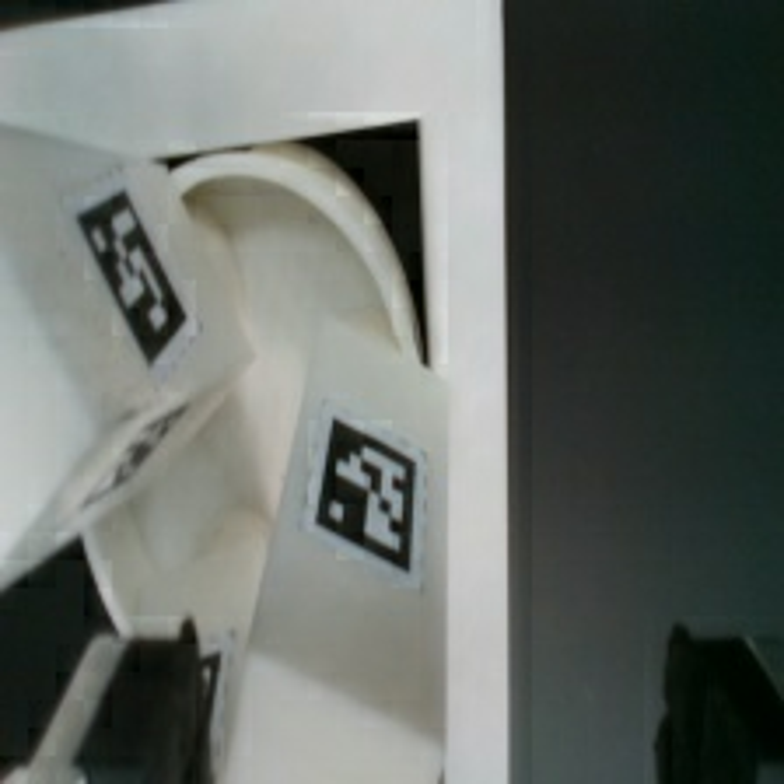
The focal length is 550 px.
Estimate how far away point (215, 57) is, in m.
0.13
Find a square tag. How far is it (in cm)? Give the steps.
Location: (365, 488)
Opposite edges: (308, 487), (426, 501)
Size in pixels = √((426 − 308)² + (501 − 487)²) = 119 px
Actual size ≈ 2.6 cm
Distance = focal length × actual size ÷ size in pixels = 550 × 2.6 ÷ 119 = 12.0 cm
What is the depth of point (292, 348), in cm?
16.7
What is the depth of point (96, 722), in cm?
6.8
